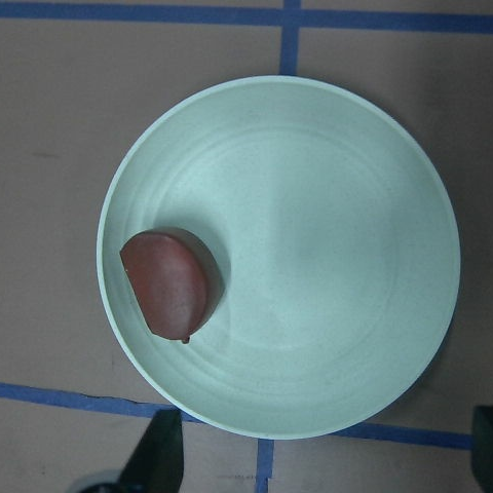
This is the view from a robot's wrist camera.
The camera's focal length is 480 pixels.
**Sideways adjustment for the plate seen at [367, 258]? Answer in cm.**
3.4cm to the right

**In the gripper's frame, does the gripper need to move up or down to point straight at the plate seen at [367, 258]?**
up

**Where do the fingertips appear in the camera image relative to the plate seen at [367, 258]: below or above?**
below

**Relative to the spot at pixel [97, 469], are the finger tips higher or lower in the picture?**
higher

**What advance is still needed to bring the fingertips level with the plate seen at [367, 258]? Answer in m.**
approximately 0.119m

